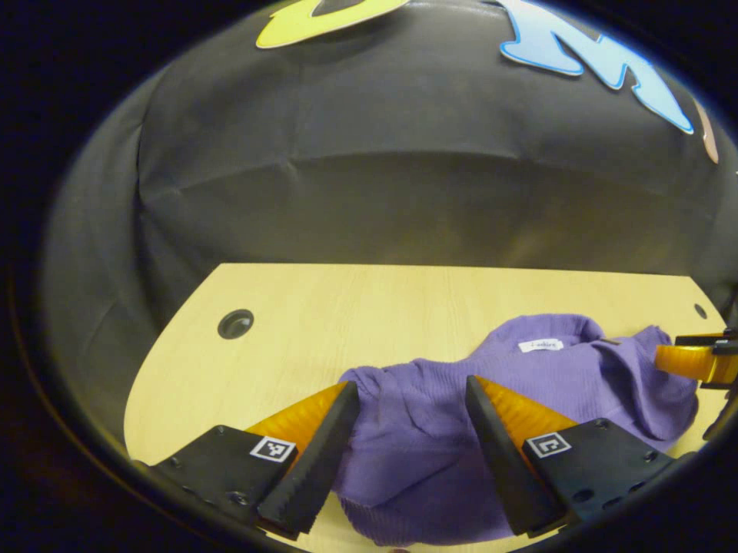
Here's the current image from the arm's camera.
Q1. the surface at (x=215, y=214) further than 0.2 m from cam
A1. yes

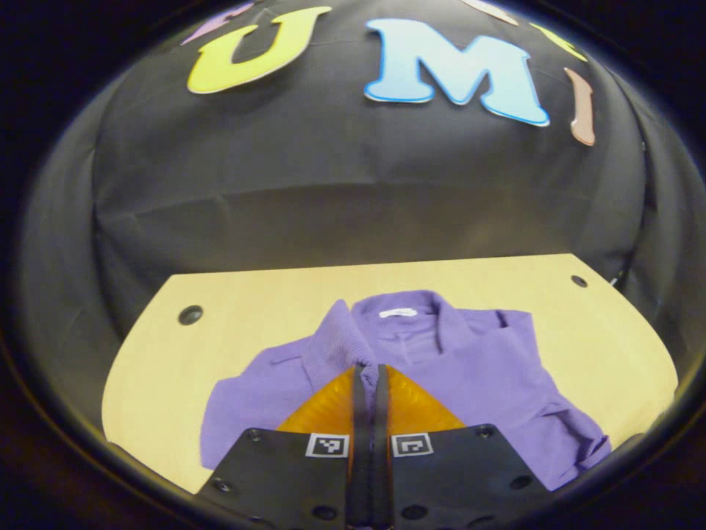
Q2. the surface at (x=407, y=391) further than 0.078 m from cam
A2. yes

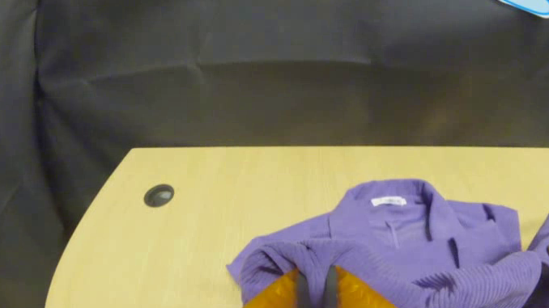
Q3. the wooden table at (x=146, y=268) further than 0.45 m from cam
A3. no

